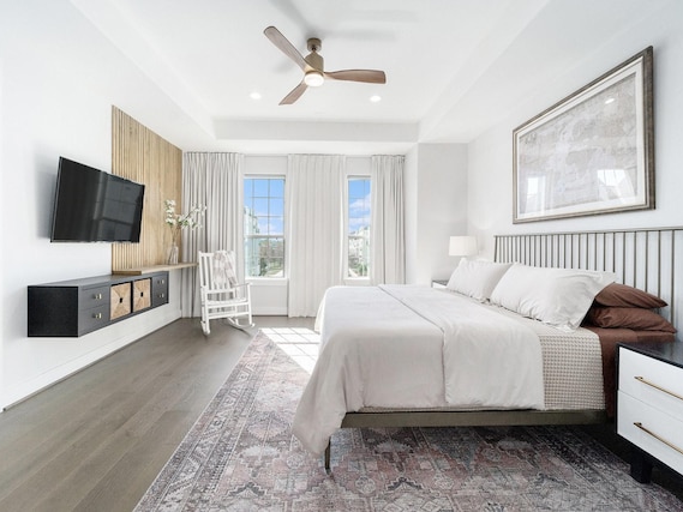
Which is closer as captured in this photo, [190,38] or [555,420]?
[555,420]

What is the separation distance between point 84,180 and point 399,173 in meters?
4.06

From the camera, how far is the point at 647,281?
2.25 m

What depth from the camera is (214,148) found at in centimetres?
524

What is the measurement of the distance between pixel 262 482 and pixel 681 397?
5.89 ft

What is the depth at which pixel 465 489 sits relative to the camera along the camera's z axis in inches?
64.4

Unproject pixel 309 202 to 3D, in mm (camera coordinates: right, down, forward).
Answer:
(-497, -825, 5547)

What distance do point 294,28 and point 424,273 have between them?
10.9 feet

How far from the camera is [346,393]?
5.73ft

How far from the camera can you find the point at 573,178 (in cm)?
286

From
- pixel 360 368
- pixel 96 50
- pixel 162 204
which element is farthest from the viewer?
pixel 162 204

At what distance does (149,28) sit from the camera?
2.79 m

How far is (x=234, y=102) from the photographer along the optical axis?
4.26 m

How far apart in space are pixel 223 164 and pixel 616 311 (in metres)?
5.05

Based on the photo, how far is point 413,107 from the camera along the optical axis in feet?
14.5

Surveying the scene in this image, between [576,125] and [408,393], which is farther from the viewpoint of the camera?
[576,125]

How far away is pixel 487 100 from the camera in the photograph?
3547 mm

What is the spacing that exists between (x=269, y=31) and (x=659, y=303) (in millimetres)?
2851

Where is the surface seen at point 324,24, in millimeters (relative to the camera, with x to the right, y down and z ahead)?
(-129, -1764, 2764)

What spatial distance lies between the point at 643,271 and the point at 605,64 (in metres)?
1.47

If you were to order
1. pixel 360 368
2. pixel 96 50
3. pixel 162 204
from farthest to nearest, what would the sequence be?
pixel 162 204
pixel 96 50
pixel 360 368

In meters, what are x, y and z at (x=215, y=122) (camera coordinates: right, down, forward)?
(-1.67, -1.77, 4.79)
